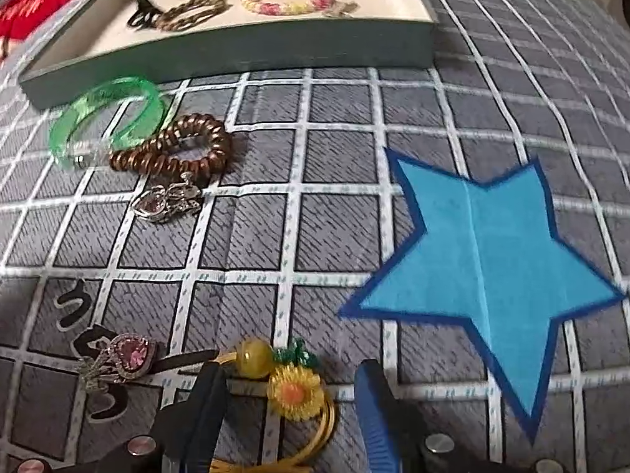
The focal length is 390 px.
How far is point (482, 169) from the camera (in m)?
0.164
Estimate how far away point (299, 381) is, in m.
0.121
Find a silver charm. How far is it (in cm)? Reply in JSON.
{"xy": [158, 203], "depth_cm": 16.6}
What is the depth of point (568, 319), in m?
0.126
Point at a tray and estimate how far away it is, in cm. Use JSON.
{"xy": [390, 29], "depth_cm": 18.0}
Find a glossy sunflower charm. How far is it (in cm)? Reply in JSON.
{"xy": [296, 395], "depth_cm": 11.9}
